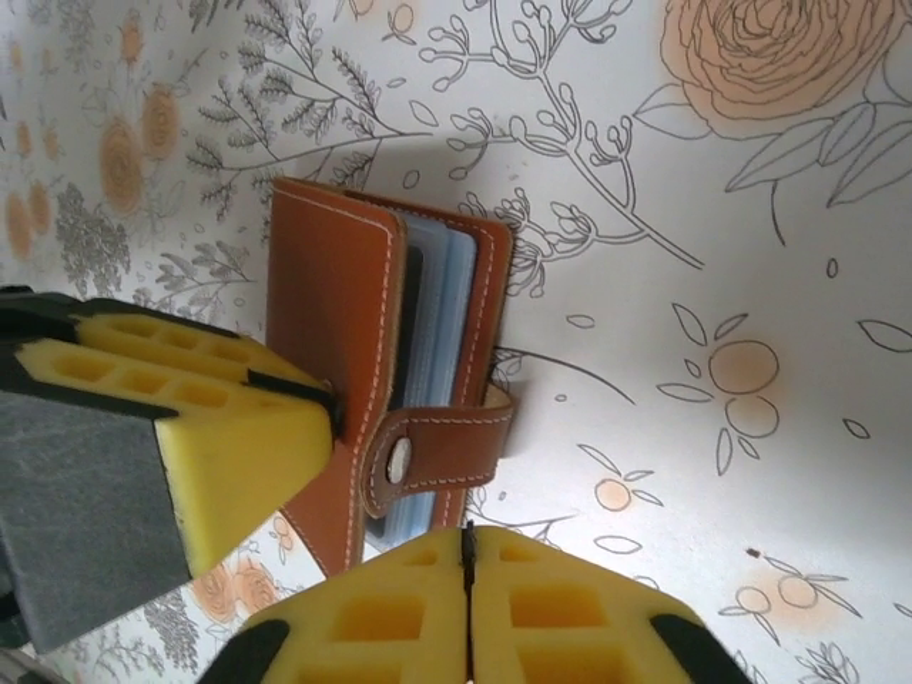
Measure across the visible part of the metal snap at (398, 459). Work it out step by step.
Actual span ≈ 1.0 cm
Edge pixels: (392, 483), (405, 438)
Apparent span = √((405 − 392)² + (483 − 438)²) = 47 px
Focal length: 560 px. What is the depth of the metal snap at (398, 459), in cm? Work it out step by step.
Distance = focal length × actual span ÷ apparent span = 560 × 1.0 ÷ 47 = 11.9 cm
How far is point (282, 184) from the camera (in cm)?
15.7
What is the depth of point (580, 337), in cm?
13.0
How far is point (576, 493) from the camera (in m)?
0.137
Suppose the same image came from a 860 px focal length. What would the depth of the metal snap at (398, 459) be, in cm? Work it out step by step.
Distance = focal length × actual span ÷ apparent span = 860 × 1.0 ÷ 47 = 18.3 cm
